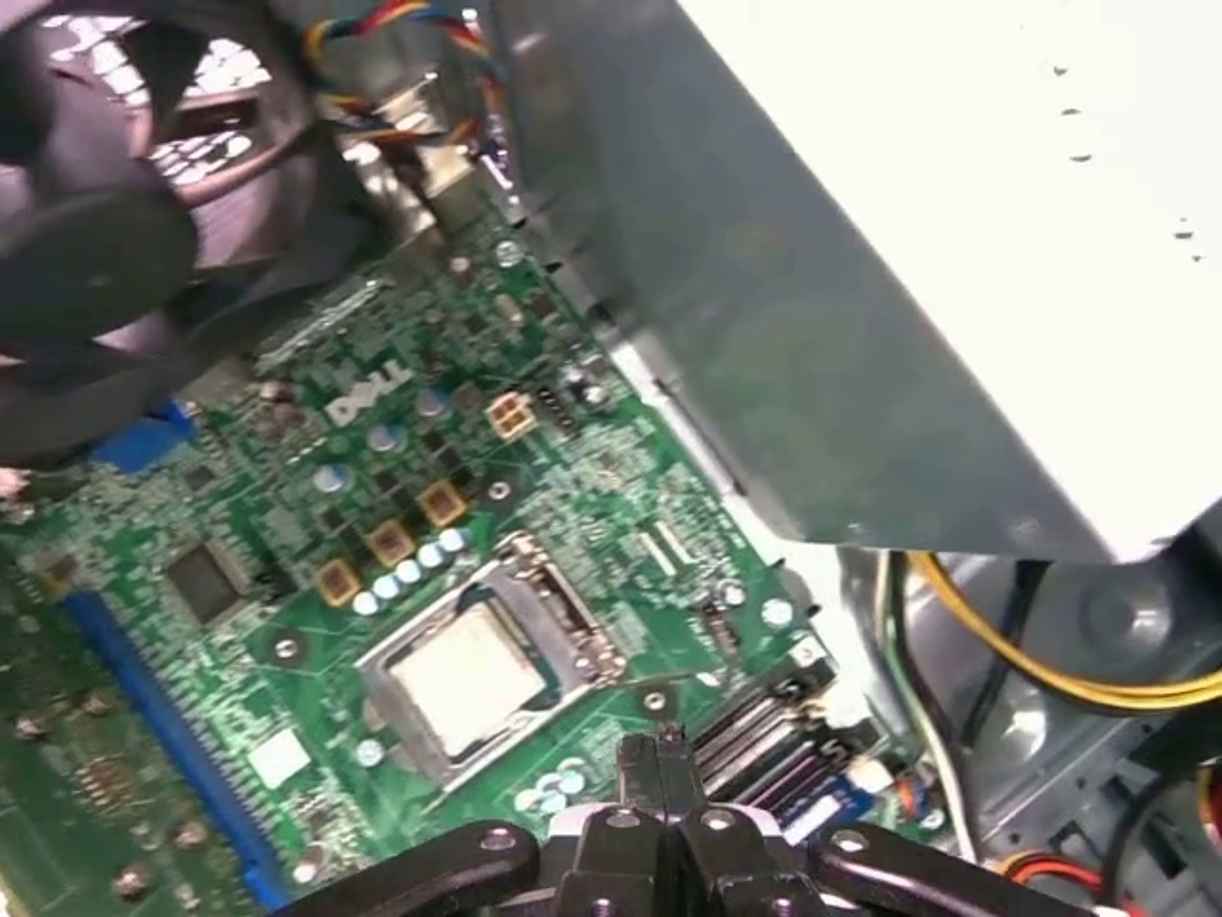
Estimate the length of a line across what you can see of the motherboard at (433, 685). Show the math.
Actual size ≈ 16.3 cm
Edges: (218, 826), (719, 500)
Size in the image = √((719 − 218)² + (826 − 500)²) = 598 px
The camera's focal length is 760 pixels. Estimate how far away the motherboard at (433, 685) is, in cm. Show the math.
Distance = focal length × actual size / size in the image = 760 × 16.3 / 598 = 20.7 cm
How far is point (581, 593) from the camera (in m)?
0.218
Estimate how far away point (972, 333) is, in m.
0.082
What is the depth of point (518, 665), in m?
0.209
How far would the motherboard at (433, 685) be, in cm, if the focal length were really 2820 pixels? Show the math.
Distance = focal length × actual size / size in the image = 2820 × 16.3 / 598 = 76.9 cm
